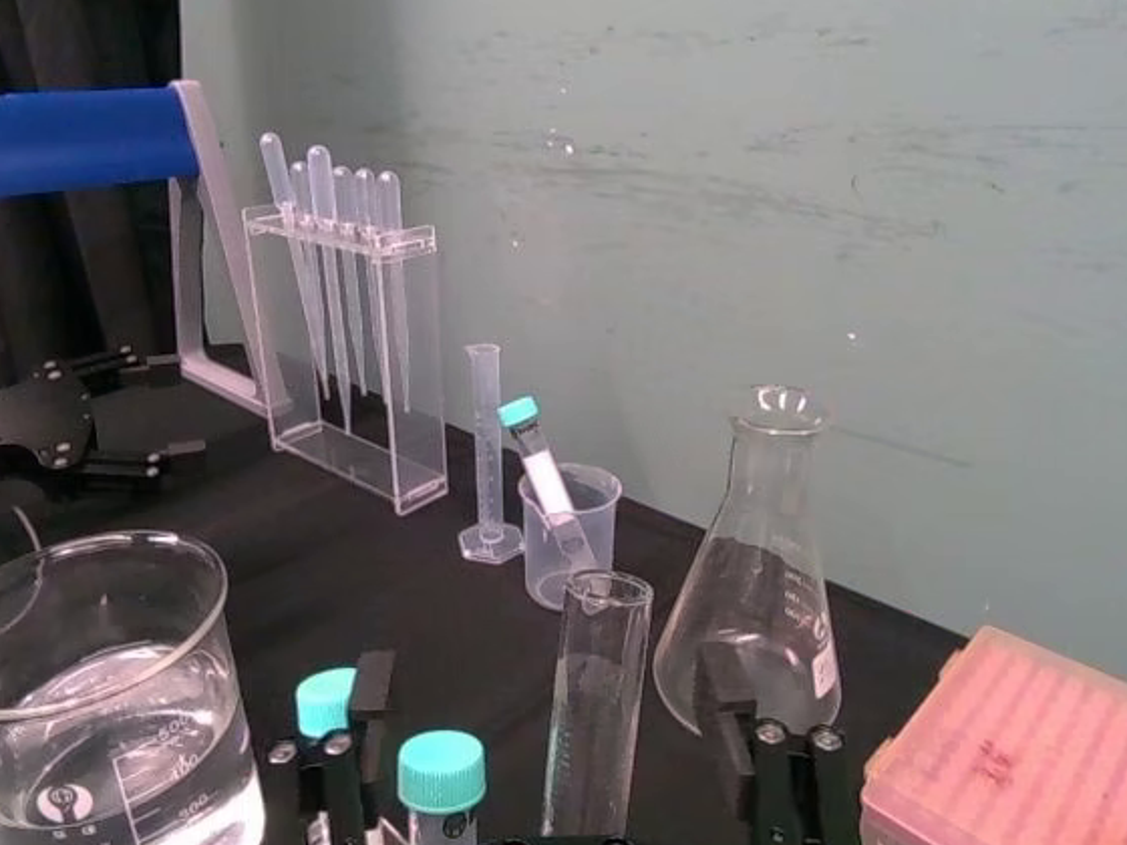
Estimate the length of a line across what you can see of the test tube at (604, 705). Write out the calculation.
True size ≈ 1.7 cm
Endpoints: (554, 700), (638, 709)
Size in pixels = sqrt((638 - 554)^2 + (709 - 700)^2) = 84 px
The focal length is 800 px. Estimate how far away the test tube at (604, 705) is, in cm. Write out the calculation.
Depth = focal length * true size / size in pixels = 800 * 1.7 / 84 = 16.2 cm
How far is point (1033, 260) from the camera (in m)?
0.564
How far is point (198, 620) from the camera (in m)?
0.291
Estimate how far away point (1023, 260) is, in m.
0.569
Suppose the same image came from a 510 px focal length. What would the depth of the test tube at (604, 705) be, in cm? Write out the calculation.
Depth = focal length * true size / size in pixels = 510 * 1.7 / 84 = 10.3 cm
